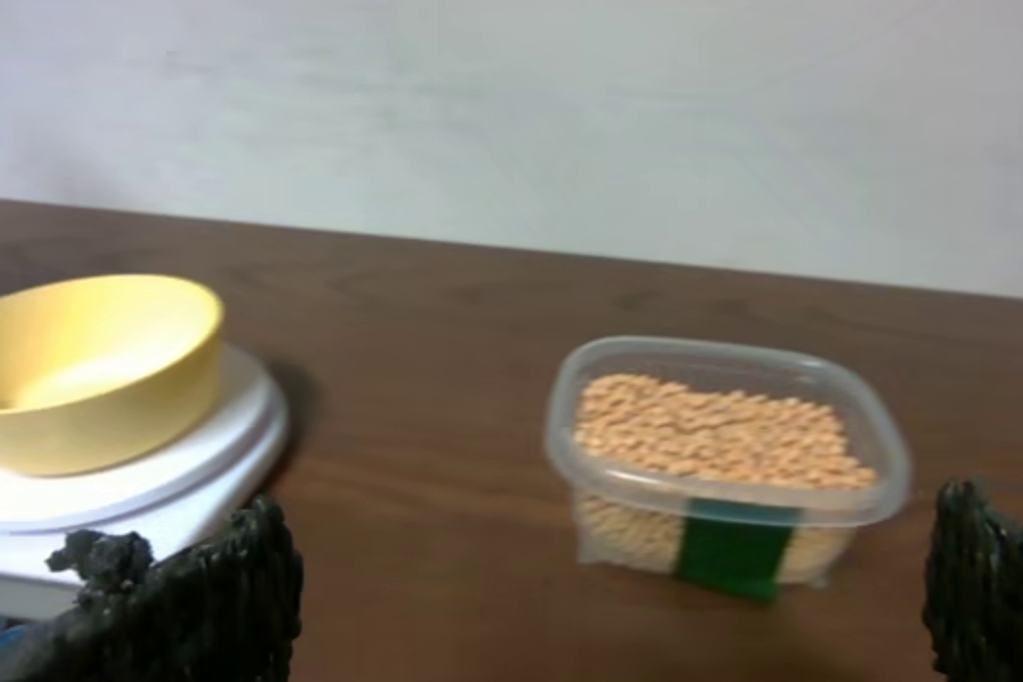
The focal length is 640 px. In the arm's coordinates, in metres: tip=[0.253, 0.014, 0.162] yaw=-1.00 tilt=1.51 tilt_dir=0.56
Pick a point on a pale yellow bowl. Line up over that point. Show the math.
Pale yellow bowl: pixel (98, 343)
Going straight down, the gripper lands: below the image
Error right in the image: about -0.261 m
Error up in the image: about 0.225 m
Image right, in the arm's axes = (cos(yaw), sin(yaw)) = (cos(-1.00), sin(-1.00)) = (0.540, -0.841)
Image up, in the arm's axes = (-sin(yaw), cos(yaw)) = (0.841, 0.540)
Move = error right * image right + error up * image up = -0.261 * (0.540, -0.841) + 0.225 * (0.841, 0.540) = (0.048, 0.341) m
Goal = tip + move = (0.253, 0.014) + (0.048, 0.341) = (0.301, 0.355) m
Length of the move = sqrt(0.048^2 + 0.341^2) = 0.344 m
Lined up before the move (within 0.02 m)? 0.344 >= 0.02, so no
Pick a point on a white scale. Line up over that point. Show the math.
White scale: pixel (167, 496)
Going straight down, the gripper lands: below the image
Error right in the image: about -0.186 m
Error up in the image: about 0.147 m
Image right, in the arm's axes = (cos(yaw), sin(yaw)) = (cos(-1.00), sin(-1.00)) = (0.540, -0.841)
Image up, in the arm's axes = (-sin(yaw), cos(yaw)) = (0.841, 0.540)
Move = error right * image right + error up * image up = -0.186 * (0.540, -0.841) + 0.147 * (0.841, 0.540) = (0.023, 0.236) m
Goal = tip + move = (0.253, 0.014) + (0.023, 0.236) = (0.276, 0.250) m
Length of the move = sqrt(0.023^2 + 0.236^2) = 0.237 m
Lined up before the move (within 0.02 m)? 0.237 >= 0.02, so no
